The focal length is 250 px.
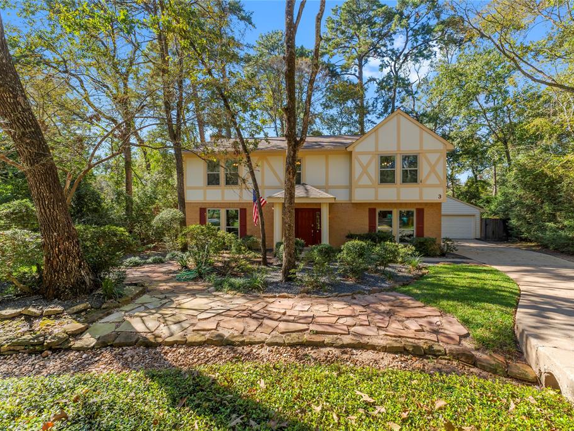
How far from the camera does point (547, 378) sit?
2.82m

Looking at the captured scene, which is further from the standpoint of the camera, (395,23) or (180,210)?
(395,23)

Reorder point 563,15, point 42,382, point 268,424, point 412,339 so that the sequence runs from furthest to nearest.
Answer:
point 563,15, point 412,339, point 42,382, point 268,424

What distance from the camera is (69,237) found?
518 centimetres

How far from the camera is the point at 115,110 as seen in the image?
22.7 ft

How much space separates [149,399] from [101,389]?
0.63 meters

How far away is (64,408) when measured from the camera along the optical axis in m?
2.52

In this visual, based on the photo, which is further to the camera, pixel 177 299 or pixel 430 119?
pixel 430 119

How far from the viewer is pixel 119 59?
7.59 m

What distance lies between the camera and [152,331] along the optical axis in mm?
4031

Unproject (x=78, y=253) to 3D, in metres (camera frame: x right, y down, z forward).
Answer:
(-4.27, 0.79, 5.28)

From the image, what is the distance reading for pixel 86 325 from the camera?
4.23 m

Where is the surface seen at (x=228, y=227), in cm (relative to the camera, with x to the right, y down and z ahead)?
(-312, 64, 1361)

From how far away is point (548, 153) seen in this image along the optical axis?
1411 cm

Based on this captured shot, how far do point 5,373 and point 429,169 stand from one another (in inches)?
545

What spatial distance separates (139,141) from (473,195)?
28.5 meters

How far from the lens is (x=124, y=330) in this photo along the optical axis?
404 centimetres

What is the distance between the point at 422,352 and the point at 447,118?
24.0 meters

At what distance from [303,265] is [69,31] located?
8208 mm

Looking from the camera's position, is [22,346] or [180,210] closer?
[22,346]

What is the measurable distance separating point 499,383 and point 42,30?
12999 millimetres

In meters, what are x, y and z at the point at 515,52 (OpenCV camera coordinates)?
(9.88, -7.00, 10.19)

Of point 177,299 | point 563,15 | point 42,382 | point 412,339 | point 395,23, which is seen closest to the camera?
point 42,382
